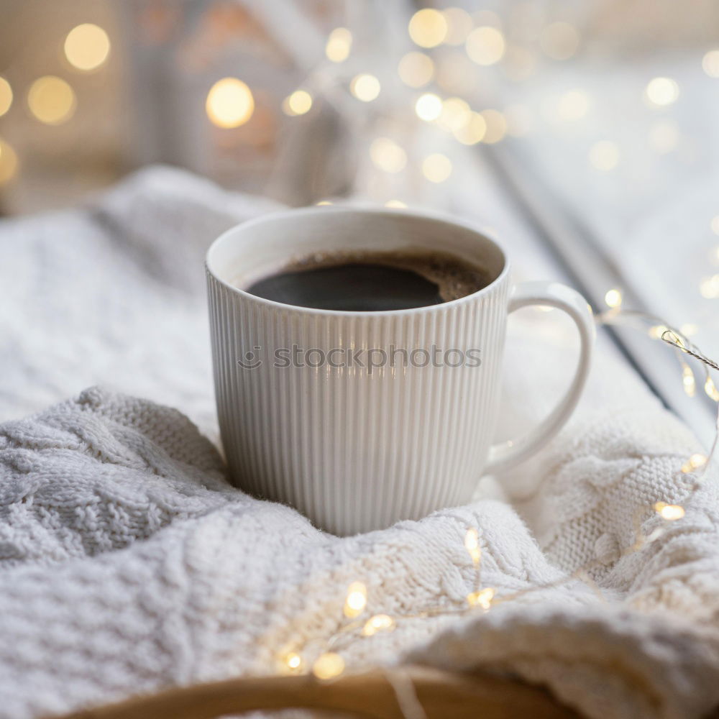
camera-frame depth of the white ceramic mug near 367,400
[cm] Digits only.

31.1

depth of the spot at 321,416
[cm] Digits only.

31.4

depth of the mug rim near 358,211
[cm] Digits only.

37.3

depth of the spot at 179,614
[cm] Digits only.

27.8

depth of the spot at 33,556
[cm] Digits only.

30.0

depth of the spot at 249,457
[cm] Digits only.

33.4

